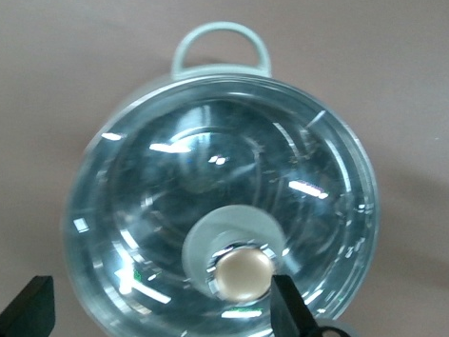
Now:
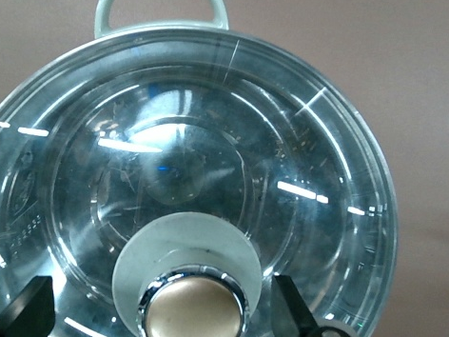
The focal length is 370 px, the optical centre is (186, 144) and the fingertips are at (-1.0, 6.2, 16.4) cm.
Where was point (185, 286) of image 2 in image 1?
[240, 253]
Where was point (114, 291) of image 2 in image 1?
[188, 258]
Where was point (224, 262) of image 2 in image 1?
[262, 239]
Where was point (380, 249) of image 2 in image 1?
[364, 238]
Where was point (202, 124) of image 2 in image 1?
[231, 133]
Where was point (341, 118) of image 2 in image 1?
[339, 136]
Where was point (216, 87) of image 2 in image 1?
[246, 106]
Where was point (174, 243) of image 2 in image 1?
[229, 226]
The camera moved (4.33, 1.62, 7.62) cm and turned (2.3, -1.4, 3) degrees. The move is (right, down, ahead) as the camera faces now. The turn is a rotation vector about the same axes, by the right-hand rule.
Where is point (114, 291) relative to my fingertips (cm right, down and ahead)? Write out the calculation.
Match in image 1: (188, 258)
Lens distortion: small
With the camera's turn undone = (188, 258) rotated by (-2.3, 1.4, -3) degrees = (204, 274)
Shift in x = 204 - 114 = 90 px
Pixels from centre = 204 - 186 = 18 px
Depth = (focal length × move right - pixels from centre × move ahead) / shift = (370 × 4.33 - 18 × 7.62) / 90 = (1602.1 - 137.16) / 90 = 1464.94 / 90 = 16.3 cm
Right of the camera = (x - centre x) × depth / focal length = (114 - 186) × 16.3 / 370 = -3.2 cm
Down from the camera = (y - centre y) × depth / focal length = (291 - 144) × 16.3 / 370 = 6.5 cm
From the fingertips = (right, down, depth) - fingertips = (-3.2, 6.5, 16.3) - (-1.0, 6.2, 16.4) = (-2.2, 0.3, -0.1) cm
Is that point where the fingertips would close? maybe
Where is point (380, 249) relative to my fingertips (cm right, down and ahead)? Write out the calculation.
Match in image 1: (364, 238)
Lens distortion: small
With the camera's turn undone = (364, 238) rotated by (-2.3, 1.4, -3) degrees = (382, 245)
Shift in y = 245 - 249 = -4 px, too small to triangulate
Depth ≈ 19.5 cm
Right of the camera = (x - centre x) × depth / focal length = (380 - 186) × 19.5 / 370 = 10.2 cm
Down from the camera = (y - centre y) × depth / focal length = (249 - 144) × 19.5 / 370 = 5.5 cm
From the fingertips = (right, down, depth) - fingertips = (10.2, 5.5, 19.5) - (-1.0, 6.2, 16.4) = (11.2, -0.7, 3.1) cm
Is that point where the fingertips would close? no
